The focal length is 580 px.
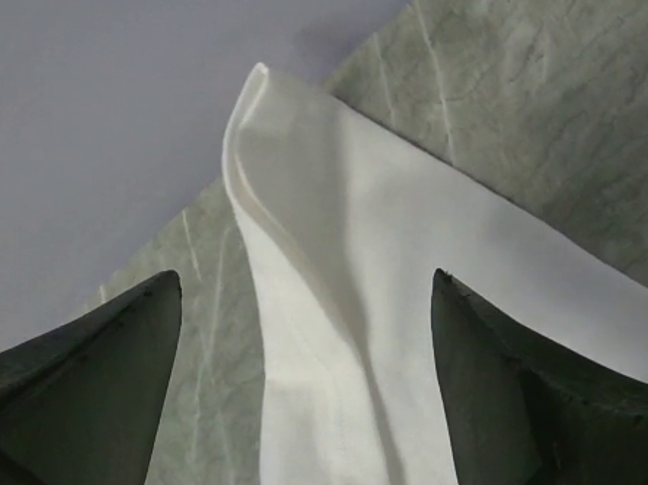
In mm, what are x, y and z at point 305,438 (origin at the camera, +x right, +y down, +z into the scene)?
(-7, 71, 213)

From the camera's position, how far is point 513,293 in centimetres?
16.1

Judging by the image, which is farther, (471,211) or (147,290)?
(471,211)

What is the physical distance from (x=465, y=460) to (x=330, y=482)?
111 millimetres

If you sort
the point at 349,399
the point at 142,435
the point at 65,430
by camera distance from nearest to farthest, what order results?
the point at 65,430 → the point at 142,435 → the point at 349,399

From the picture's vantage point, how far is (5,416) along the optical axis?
7.0cm

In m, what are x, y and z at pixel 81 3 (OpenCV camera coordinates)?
(-0.054, -0.053, 0.125)

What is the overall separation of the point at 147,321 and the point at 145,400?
17 millimetres

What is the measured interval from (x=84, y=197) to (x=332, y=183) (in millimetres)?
95

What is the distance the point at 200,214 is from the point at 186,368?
0.234 ft

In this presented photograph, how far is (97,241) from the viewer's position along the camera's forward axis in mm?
251

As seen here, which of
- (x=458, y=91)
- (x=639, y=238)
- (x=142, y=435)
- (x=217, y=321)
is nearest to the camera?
(x=142, y=435)

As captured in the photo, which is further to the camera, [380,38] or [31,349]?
[380,38]

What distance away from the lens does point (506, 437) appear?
0.287 feet

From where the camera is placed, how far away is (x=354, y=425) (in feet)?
0.663

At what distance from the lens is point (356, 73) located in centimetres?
18.4

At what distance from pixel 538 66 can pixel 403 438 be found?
12.3cm

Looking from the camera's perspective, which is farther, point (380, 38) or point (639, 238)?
point (380, 38)

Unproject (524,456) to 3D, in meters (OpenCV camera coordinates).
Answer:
(0.027, 0.029, 0.079)

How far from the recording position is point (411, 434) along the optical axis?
0.190 metres

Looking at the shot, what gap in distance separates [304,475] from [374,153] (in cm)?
12.0

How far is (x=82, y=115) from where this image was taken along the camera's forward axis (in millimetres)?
164

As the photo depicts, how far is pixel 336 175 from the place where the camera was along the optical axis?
7.15 inches
